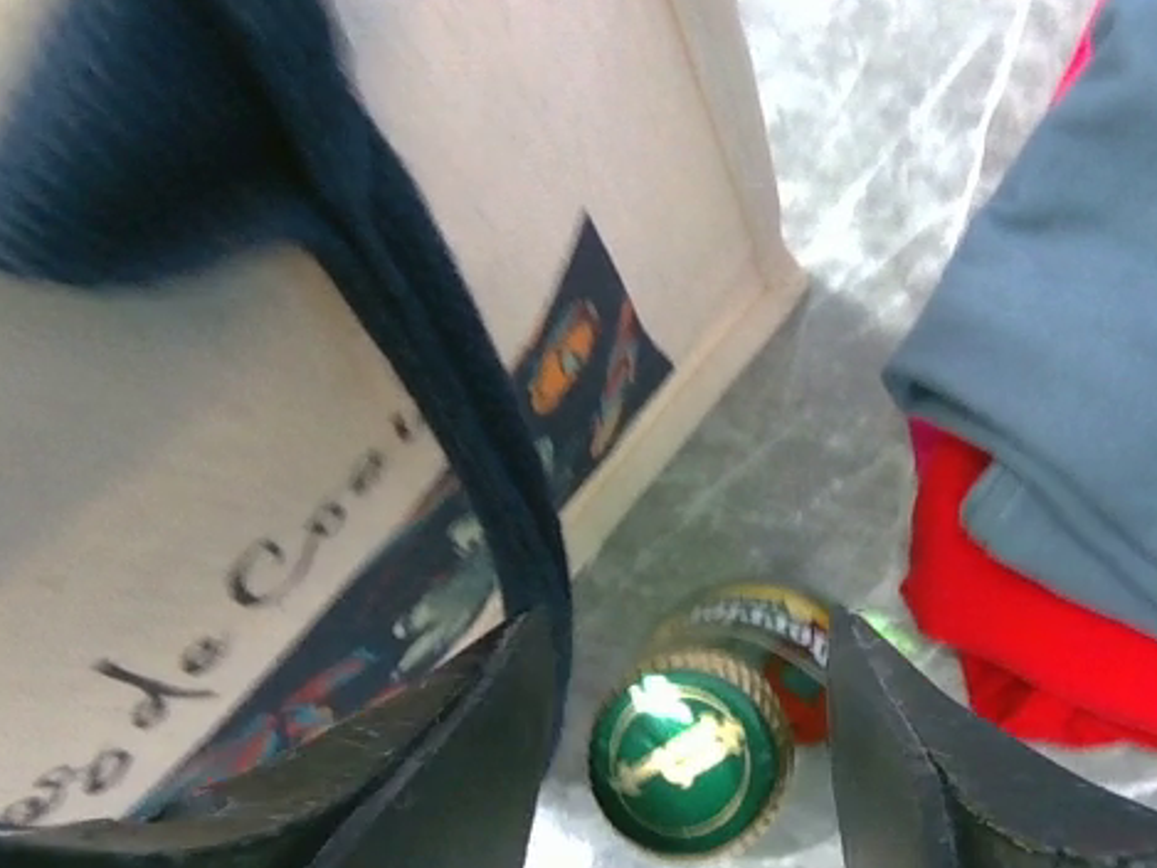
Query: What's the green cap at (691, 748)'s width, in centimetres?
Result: Roughly 2.7 cm
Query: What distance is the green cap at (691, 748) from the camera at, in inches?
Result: Roughly 4.9 in
